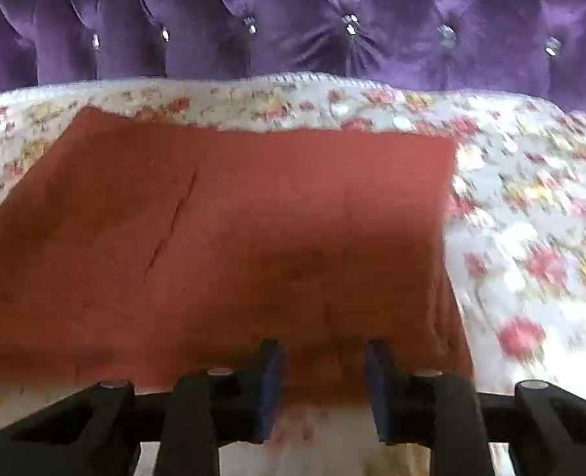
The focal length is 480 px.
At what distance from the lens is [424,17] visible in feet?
1.24

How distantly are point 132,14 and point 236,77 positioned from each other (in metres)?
0.14

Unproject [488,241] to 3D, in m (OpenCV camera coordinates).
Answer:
(0.110, 0.002, 0.257)

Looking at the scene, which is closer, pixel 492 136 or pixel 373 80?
pixel 492 136

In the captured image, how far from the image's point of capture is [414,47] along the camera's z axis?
0.39 m

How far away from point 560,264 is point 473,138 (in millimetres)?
137

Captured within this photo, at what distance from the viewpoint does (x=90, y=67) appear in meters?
0.51

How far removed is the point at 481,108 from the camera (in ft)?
1.21

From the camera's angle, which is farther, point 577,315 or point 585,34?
point 585,34

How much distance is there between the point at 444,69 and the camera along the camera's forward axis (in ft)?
1.30

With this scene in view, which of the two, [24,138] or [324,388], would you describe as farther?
[24,138]

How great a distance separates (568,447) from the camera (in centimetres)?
5.9

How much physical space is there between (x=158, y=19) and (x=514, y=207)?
39.2 centimetres

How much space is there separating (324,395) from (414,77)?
31.3 centimetres

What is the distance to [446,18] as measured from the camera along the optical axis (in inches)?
14.72

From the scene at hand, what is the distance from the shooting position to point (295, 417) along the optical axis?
0.19 metres

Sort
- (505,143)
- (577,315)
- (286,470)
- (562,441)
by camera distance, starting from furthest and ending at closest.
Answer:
(505,143) > (577,315) > (286,470) > (562,441)

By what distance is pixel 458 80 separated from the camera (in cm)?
39.9

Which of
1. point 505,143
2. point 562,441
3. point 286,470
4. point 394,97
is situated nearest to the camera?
point 562,441

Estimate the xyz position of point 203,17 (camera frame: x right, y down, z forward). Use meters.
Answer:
(-0.092, -0.217, 0.441)

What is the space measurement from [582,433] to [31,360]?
0.21 metres

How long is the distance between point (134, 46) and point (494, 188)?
398 mm

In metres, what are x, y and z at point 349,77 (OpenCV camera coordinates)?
(0.051, -0.147, 0.425)
